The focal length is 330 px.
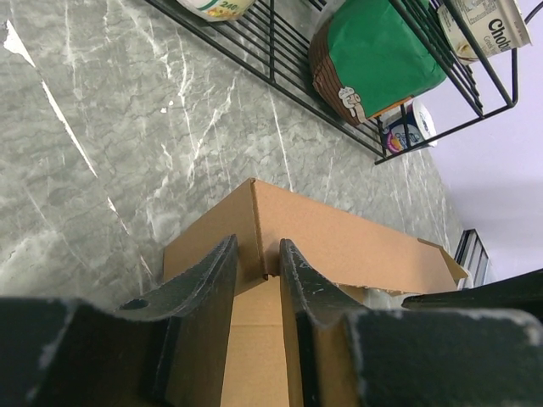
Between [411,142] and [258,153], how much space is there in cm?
25.8

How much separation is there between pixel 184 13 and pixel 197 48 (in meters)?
0.031

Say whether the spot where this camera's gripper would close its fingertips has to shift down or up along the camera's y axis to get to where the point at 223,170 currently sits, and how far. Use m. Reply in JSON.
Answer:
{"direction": "up", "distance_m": 0.046}

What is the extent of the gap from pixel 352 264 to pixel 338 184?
204 millimetres

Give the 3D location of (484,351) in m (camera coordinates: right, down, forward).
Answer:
(0.020, 0.014, 0.031)

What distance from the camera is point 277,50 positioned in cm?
36.3

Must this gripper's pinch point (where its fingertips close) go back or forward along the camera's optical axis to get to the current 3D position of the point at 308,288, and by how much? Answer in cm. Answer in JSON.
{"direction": "back", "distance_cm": 6.0}

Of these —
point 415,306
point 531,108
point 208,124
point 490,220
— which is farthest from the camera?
point 490,220

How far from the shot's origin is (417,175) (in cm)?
56.4

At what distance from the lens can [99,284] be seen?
0.185 meters

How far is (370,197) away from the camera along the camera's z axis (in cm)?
42.7

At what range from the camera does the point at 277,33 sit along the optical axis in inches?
14.75

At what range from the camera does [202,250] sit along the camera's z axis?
181 mm

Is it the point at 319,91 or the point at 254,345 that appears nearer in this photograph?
the point at 254,345

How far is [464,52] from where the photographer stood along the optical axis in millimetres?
325

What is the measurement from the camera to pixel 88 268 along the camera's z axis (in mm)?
183

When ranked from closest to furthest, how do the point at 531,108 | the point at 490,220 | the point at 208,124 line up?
1. the point at 208,124
2. the point at 531,108
3. the point at 490,220

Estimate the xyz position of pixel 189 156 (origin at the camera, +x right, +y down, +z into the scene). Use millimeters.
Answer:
(-61, -37, 251)

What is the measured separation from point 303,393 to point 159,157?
0.199m

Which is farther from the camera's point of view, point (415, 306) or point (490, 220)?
point (490, 220)

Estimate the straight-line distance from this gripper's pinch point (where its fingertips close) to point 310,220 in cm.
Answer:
4.1

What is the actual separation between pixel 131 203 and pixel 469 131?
0.644 meters

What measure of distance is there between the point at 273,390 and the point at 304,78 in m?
0.324

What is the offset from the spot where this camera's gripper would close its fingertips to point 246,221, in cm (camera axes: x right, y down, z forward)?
(-0.5, -1.0, 0.7)

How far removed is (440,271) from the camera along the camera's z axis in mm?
294

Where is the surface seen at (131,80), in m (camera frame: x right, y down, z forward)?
(-0.099, -0.088, 0.234)

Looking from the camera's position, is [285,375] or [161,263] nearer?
[161,263]
